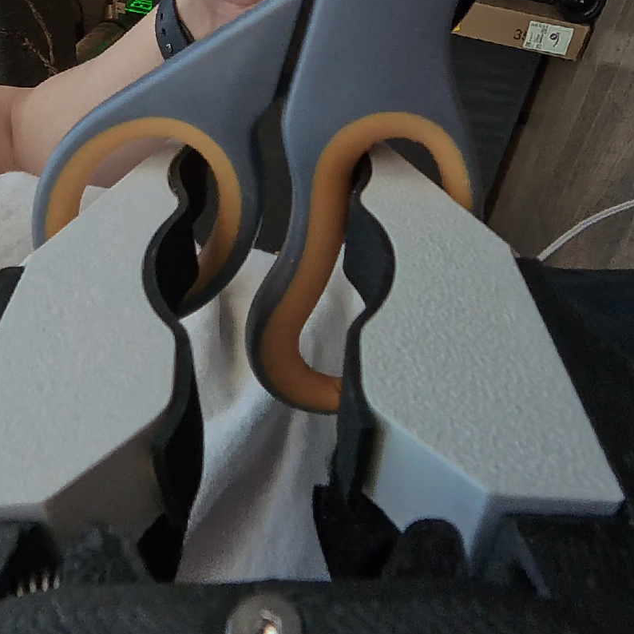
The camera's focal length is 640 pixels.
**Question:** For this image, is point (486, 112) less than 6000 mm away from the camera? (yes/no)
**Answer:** yes

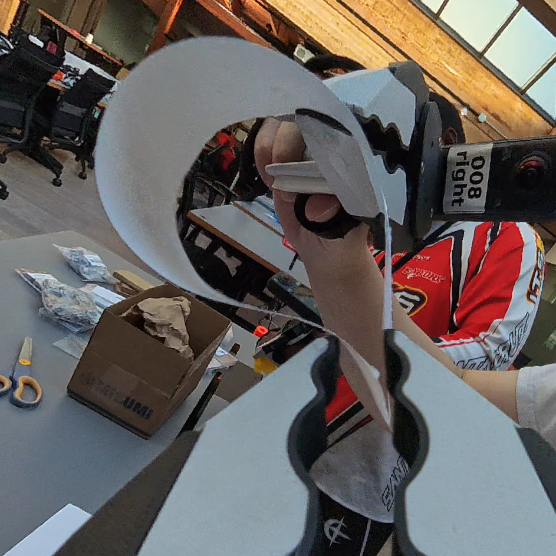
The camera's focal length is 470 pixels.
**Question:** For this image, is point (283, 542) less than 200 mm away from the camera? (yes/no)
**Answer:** yes

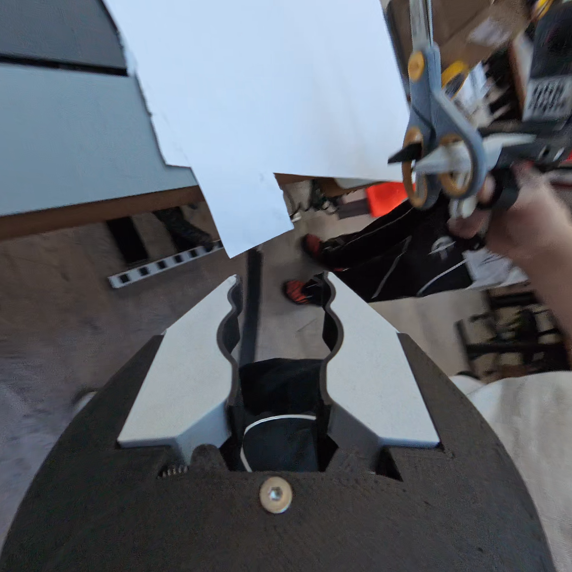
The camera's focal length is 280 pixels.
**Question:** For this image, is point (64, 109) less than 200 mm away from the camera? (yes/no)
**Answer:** yes

